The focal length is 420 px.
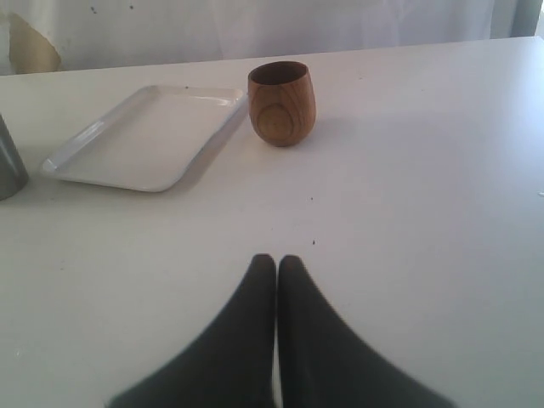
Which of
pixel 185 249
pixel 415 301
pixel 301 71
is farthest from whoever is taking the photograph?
pixel 301 71

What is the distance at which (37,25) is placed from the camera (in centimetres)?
79.6

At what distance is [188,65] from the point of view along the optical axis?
75.4cm

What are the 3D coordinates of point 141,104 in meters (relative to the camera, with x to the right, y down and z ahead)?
(-0.194, -0.120, 0.631)

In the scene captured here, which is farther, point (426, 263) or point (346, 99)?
point (346, 99)

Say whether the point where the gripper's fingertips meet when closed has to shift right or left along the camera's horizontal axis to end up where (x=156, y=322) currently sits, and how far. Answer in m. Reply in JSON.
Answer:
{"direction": "left", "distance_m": 0.084}

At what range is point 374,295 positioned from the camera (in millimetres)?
298

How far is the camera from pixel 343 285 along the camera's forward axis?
30.9 cm

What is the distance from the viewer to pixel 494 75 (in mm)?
556

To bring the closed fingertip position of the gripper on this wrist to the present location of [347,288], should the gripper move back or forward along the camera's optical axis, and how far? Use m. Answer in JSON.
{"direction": "forward", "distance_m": 0.186}

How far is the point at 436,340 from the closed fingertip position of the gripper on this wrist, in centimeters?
18.8

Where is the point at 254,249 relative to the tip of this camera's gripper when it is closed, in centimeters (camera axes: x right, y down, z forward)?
(-1.5, 2.1, 23.2)

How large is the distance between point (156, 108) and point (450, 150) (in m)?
0.40

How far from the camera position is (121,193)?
44.9cm

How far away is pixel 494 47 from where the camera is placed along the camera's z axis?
630 millimetres

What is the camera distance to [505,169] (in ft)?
1.29

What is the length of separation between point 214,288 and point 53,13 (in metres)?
0.70

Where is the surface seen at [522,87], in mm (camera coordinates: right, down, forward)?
(306, -117, 516)

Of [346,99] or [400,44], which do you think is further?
[400,44]

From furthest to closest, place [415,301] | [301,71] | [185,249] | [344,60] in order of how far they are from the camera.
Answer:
[344,60], [301,71], [185,249], [415,301]

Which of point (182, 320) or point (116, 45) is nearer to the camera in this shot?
point (182, 320)

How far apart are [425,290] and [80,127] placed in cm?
51.0

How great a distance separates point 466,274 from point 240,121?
340 millimetres

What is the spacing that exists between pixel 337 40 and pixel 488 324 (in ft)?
1.94

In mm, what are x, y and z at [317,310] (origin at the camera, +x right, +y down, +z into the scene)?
(10, 26, 87)

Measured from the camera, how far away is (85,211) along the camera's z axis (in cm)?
43.2

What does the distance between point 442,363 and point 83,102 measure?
632 millimetres
